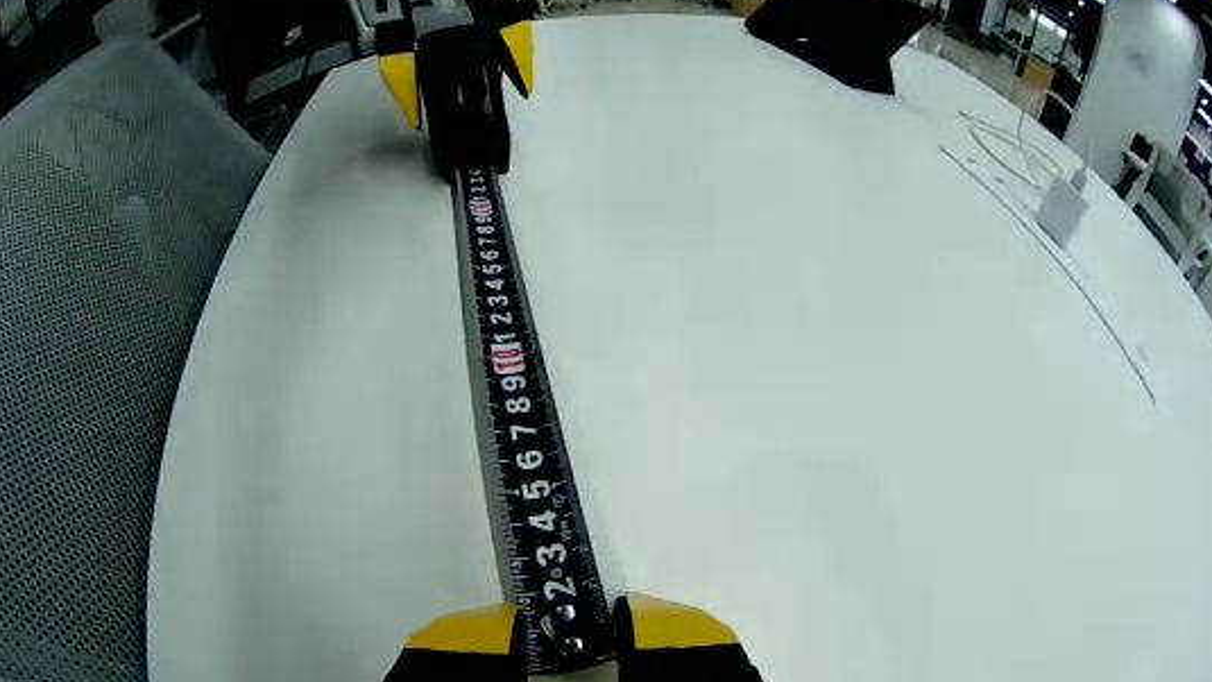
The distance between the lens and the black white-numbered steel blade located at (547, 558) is 13 cm.
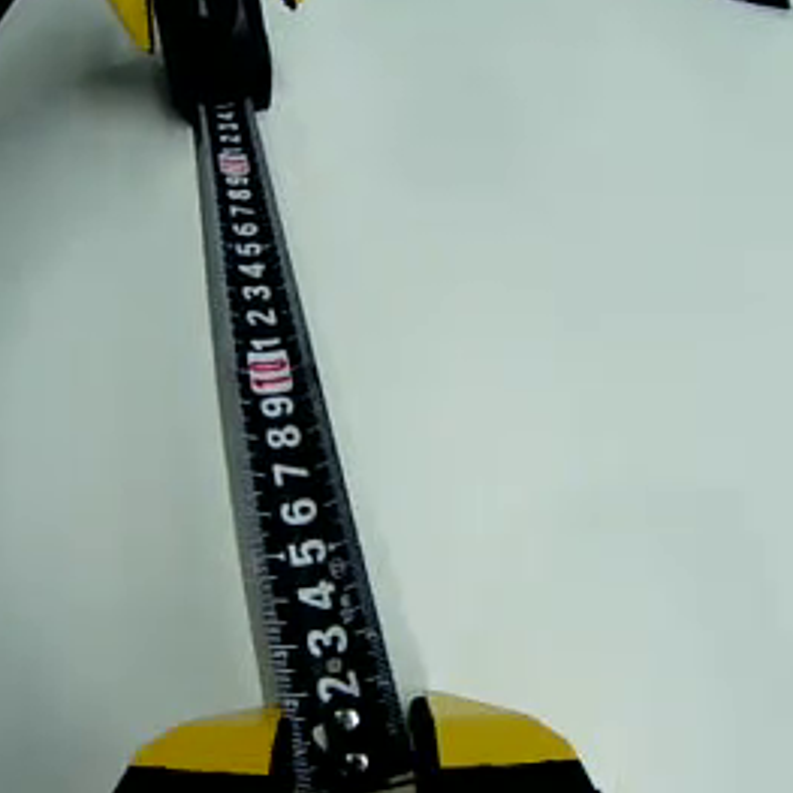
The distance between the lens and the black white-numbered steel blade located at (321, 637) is 12 cm.
